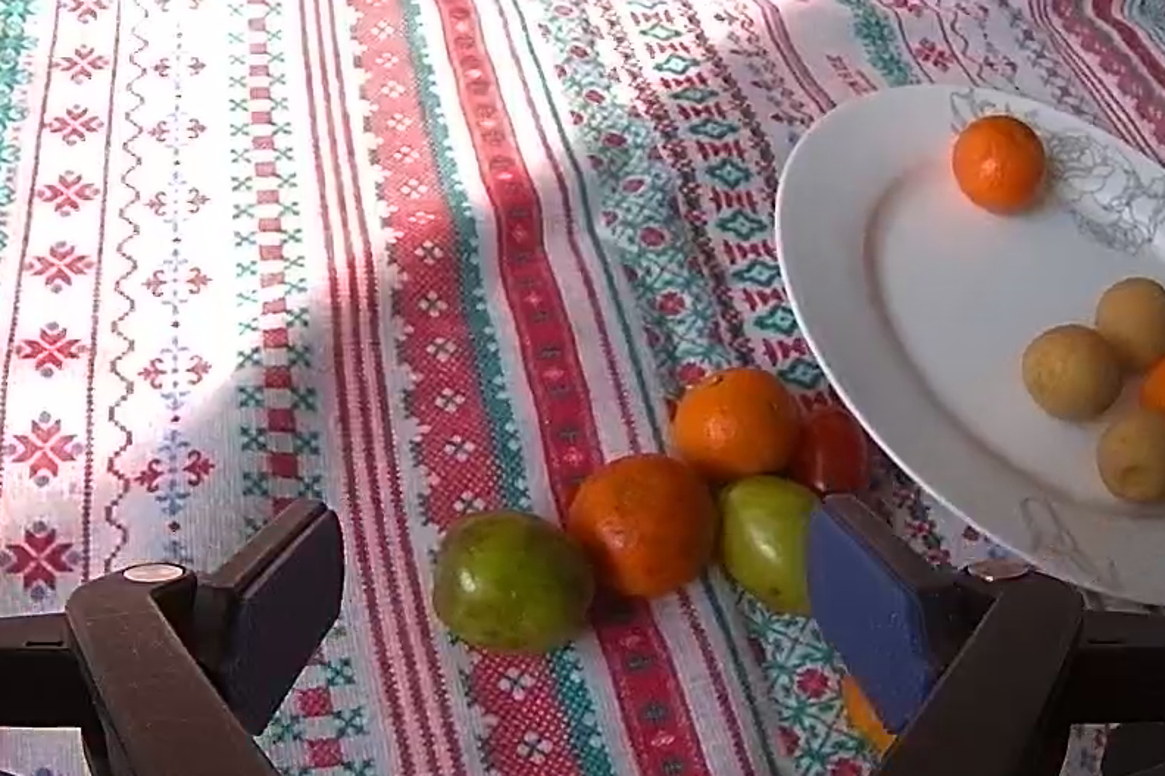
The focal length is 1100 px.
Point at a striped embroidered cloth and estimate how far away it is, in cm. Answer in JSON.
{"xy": [153, 232], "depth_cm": 28.3}
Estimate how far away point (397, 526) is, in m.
0.239
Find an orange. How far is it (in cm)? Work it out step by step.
Position in the image: (645, 518)
Edge pixels: (607, 466), (687, 583)
Span in the image = √((687 − 607)² + (583 − 466)²) = 142 px
Real span ≈ 3.1 cm
Depth = focal length × real span / span in the image = 1100 × 3.1 / 142 = 24.0 cm
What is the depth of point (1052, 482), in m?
0.273
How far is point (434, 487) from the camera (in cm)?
24.8
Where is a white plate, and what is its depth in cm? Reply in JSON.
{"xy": [923, 299], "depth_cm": 31.5}
